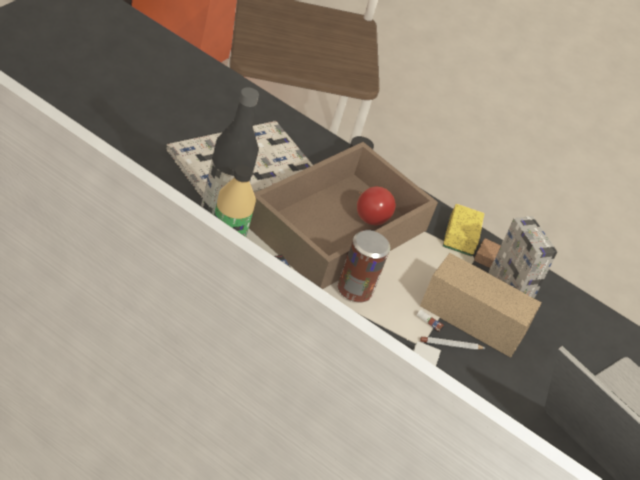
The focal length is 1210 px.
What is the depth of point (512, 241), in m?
2.153
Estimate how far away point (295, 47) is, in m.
3.558
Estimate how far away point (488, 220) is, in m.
3.925
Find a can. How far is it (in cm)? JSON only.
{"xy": [363, 266], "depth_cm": 208.0}
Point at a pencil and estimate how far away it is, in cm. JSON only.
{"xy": [450, 343], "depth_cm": 211.4}
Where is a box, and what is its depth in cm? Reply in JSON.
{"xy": [479, 304], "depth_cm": 210.5}
